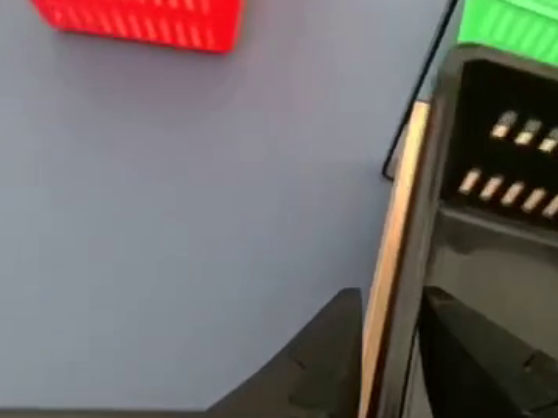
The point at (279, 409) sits 5.7 centimeters from the camera.
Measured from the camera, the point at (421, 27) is 28.9 centimeters away.
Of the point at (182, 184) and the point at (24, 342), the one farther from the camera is the point at (182, 184).
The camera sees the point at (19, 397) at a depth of 17.9 centimeters.
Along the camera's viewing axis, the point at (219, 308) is 19.7 centimeters out.
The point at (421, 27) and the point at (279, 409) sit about 27.9 centimeters from each other.
